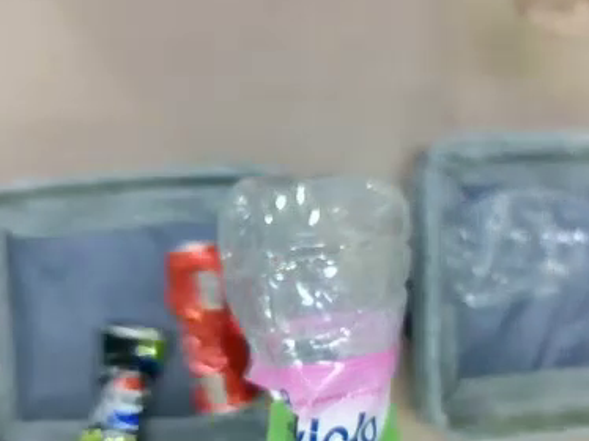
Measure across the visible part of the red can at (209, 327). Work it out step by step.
Actual size ≈ 12.4 cm
Opposite edges: (188, 242), (230, 410)
Apparent size = √((230 − 188)² + (410 − 242)²) = 173 px
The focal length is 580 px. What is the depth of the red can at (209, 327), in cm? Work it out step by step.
Distance = focal length × actual size / apparent size = 580 × 12.4 / 173 = 41.6 cm
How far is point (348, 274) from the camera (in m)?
0.120
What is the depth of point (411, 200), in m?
0.449
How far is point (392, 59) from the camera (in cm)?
45.0
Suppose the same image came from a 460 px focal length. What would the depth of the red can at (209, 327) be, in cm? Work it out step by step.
Distance = focal length × actual size / apparent size = 460 × 12.4 / 173 = 33.0 cm
